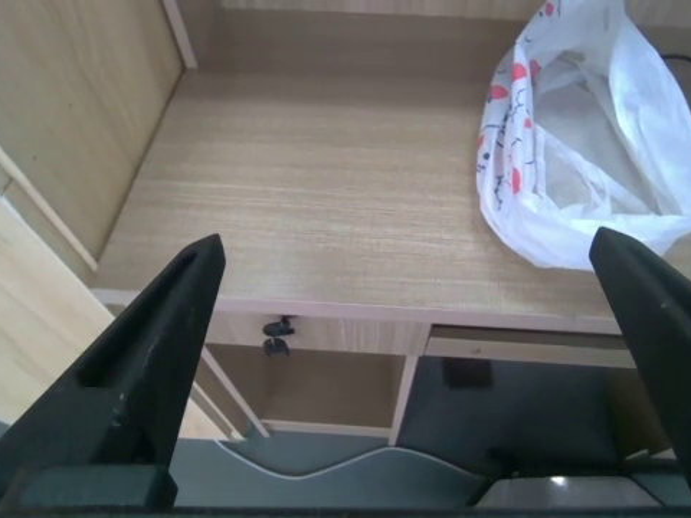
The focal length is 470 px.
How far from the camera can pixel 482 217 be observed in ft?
1.54

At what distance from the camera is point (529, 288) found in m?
0.43

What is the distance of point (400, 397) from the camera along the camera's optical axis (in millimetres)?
740

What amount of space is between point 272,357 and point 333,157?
0.59 meters

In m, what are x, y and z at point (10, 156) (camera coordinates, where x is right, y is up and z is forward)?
(-0.240, 0.074, 0.345)

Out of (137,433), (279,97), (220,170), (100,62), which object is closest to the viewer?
(137,433)

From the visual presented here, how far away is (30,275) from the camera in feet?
1.45

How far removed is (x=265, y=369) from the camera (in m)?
0.94

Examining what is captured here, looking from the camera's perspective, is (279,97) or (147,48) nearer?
(147,48)

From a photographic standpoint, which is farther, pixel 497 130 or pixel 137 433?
pixel 497 130

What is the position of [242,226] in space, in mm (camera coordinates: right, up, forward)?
(-100, 31, 466)

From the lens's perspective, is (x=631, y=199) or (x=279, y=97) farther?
(x=279, y=97)

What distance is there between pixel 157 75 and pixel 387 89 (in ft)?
0.88

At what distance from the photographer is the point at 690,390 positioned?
0.09 metres

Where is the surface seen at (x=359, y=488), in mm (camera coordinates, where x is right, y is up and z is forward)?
(29, -486, 983)

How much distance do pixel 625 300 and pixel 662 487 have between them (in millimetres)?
1169

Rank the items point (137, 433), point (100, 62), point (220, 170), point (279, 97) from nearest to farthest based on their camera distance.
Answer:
point (137, 433)
point (100, 62)
point (220, 170)
point (279, 97)

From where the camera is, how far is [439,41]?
0.64 meters

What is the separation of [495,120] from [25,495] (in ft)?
1.62

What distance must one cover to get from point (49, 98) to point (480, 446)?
0.99 m

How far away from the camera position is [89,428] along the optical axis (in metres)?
0.07

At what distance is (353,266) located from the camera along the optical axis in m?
0.44

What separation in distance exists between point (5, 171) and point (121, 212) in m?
0.13
